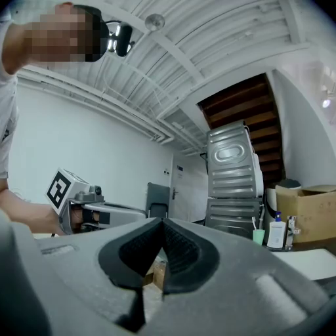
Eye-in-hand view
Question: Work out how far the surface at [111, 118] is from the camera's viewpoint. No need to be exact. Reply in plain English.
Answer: The surface at [111, 118] lies at roughly 1.8 m from the camera.

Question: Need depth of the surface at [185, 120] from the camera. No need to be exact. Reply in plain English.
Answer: Along the camera's viewing axis, the surface at [185, 120] is 2.3 m out.

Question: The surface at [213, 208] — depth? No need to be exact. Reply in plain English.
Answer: In this image, the depth of the surface at [213, 208] is roughly 0.9 m.

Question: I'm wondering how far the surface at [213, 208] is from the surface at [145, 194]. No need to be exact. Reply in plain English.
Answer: The actual distance between the surface at [145, 194] and the surface at [213, 208] is close to 1.5 m.

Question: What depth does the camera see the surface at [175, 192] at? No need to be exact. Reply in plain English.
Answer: The distance between the lens and the surface at [175, 192] is 2.8 m.

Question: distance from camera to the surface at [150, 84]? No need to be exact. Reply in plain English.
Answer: The surface at [150, 84] sits 1.5 m from the camera.

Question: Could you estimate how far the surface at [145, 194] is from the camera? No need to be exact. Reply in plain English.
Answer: From the viewpoint of this photo, the surface at [145, 194] is 2.1 m away.

